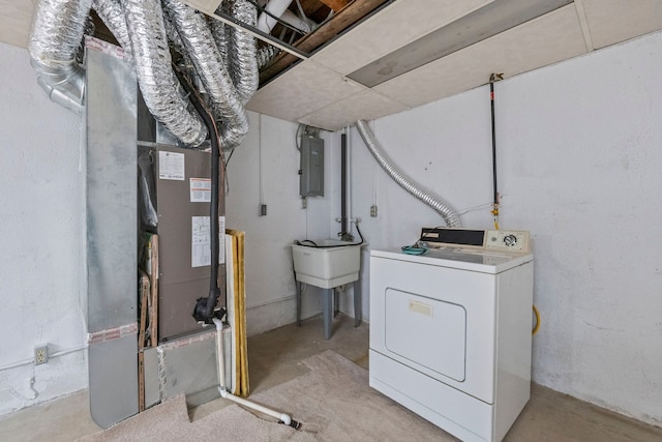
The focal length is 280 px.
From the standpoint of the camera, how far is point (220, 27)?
1679 millimetres

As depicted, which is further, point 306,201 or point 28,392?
point 306,201

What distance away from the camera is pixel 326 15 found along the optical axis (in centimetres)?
177

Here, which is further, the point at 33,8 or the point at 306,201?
the point at 306,201

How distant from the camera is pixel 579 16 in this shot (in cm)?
145

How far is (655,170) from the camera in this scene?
1604 millimetres

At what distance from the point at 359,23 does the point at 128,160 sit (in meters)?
1.48

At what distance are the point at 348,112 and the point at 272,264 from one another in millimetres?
1732

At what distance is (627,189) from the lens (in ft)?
5.52

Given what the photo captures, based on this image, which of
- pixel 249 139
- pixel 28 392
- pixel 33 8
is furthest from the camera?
pixel 249 139

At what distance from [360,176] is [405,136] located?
675 millimetres

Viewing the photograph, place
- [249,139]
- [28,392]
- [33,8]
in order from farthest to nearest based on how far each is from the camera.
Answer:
[249,139], [28,392], [33,8]

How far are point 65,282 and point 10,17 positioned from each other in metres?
1.55

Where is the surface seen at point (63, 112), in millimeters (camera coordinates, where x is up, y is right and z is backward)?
(722, -1778, -1890)

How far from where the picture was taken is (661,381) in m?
1.59

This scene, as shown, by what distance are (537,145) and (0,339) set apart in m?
3.66

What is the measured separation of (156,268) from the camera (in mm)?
1665

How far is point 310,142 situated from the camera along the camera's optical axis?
316 cm

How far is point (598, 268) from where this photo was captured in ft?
5.85

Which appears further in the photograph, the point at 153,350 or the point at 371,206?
the point at 371,206

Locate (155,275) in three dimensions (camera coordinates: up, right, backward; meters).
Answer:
(-0.32, -1.02, -1.66)

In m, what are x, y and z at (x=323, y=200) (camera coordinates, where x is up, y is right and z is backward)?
(0.25, -0.09, -3.46)

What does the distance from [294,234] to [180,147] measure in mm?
1607
